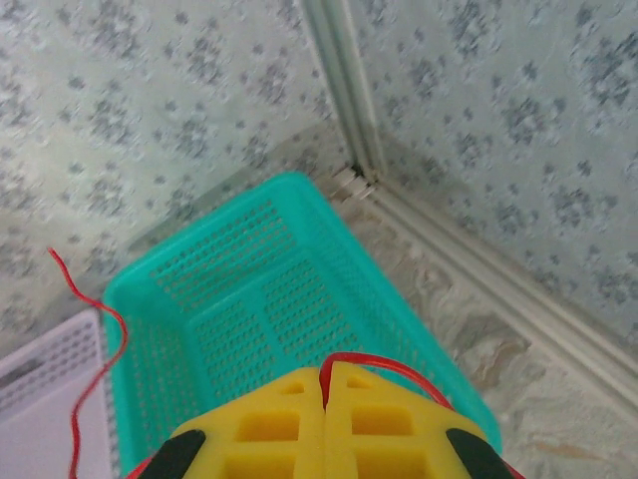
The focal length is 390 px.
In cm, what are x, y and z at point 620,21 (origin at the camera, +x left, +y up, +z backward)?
(-16.8, 12.2, -21.6)

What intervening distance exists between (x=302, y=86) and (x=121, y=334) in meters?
0.35

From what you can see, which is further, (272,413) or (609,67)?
(609,67)

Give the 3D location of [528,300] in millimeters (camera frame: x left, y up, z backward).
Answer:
(-221, -64, -410)

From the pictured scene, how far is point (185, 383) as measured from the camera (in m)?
0.42

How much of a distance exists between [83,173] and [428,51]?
36.6 cm

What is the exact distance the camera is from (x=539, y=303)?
0.41m

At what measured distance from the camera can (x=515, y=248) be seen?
442 mm

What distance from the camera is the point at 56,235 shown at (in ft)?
1.39

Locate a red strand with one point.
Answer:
(125, 337)

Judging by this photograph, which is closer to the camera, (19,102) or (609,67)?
(609,67)

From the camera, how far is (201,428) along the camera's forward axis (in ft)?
0.21

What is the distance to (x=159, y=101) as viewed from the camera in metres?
0.41

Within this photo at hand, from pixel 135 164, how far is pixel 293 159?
208mm

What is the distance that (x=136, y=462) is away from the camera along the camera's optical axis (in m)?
0.31

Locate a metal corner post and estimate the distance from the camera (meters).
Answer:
(343, 90), 0.499 meters

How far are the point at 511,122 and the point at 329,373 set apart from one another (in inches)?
12.55

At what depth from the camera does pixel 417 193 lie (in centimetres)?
55.4

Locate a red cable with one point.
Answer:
(385, 364)

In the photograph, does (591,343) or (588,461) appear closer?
(588,461)
